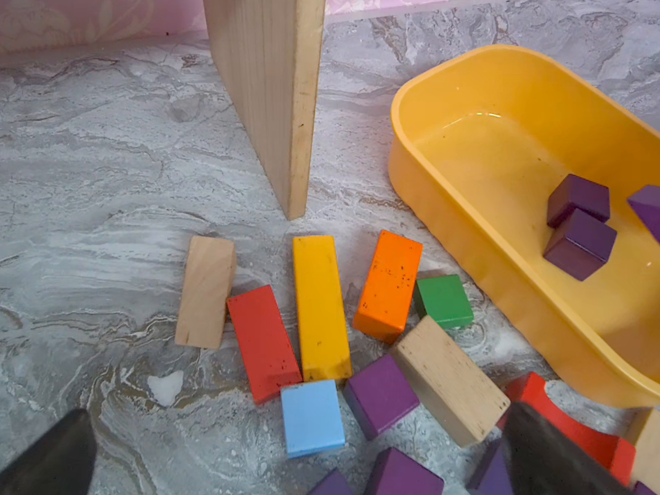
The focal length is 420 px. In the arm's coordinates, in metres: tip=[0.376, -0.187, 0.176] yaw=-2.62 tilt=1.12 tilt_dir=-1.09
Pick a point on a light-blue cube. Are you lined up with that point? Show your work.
Light-blue cube: pixel (315, 433)
Where the gripper would land if lowered straight down: (279, 483)
Offset right in the picture ≈ 0.017 m
Offset up in the picture ≈ 0.018 m
Picture right, in the arm's axes = (cos(yaw), sin(yaw)) = (cos(-2.62), sin(-2.62)) = (-0.867, -0.498)
Picture up, in the arm's axes = (-sin(yaw), cos(yaw)) = (0.498, -0.867)
Move = offset right × picture right + offset up × picture up = 0.017 × (-0.867, -0.498) + 0.018 × (0.498, -0.867) = (-0.006, -0.024) m
Goal = tip + move = (0.376, -0.187) + (-0.006, -0.024) = (0.370, -0.211) m
Length of the move = √((-0.006)² + (-0.024)²) = 0.025 m
Lined up (within 0.02 m)? 0.025 ≥ 0.02, so no
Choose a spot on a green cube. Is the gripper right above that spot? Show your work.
Green cube: pixel (442, 291)
Where the gripper would land if lowered straight down: (279, 483)
Offset right in the picture ≈ 0.105 m
Offset up in the picture ≈ 0.098 m
Picture right, in the arm's axes = (cos(yaw), sin(yaw)) = (cos(-2.62), sin(-2.62)) = (-0.867, -0.498)
Picture up, in the arm's axes = (-sin(yaw), cos(yaw)) = (0.498, -0.867)
Move = offset right × picture right + offset up × picture up = 0.105 × (-0.867, -0.498) + 0.098 × (0.498, -0.867) = (-0.042, -0.137) m
Goal = tip + move = (0.376, -0.187) + (-0.042, -0.137) = (0.334, -0.324) m
Length of the move = √((-0.042)² + (-0.137)²) = 0.143 m
Lined up (within 0.02 m)? 0.143 ≥ 0.02, so no
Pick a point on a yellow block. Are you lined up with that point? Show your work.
Yellow block: pixel (315, 258)
Where the gripper would land if lowered straight down: (279, 483)
Offset right in the picture ≈ 0.021 m
Offset up in the picture ≈ 0.118 m
Picture right, in the arm's axes = (cos(yaw), sin(yaw)) = (cos(-2.62), sin(-2.62)) = (-0.867, -0.498)
Picture up, in the arm's axes = (-sin(yaw), cos(yaw)) = (0.498, -0.867)
Move = offset right × picture right + offset up × picture up = 0.021 × (-0.867, -0.498) + 0.118 × (0.498, -0.867) = (0.041, -0.113) m
Goal = tip + move = (0.376, -0.187) + (0.041, -0.113) = (0.417, -0.300) m
Length of the move = √(0.041² + (-0.113)²) = 0.120 m
Lined up (within 0.02 m)? 0.120 ≥ 0.02, so no
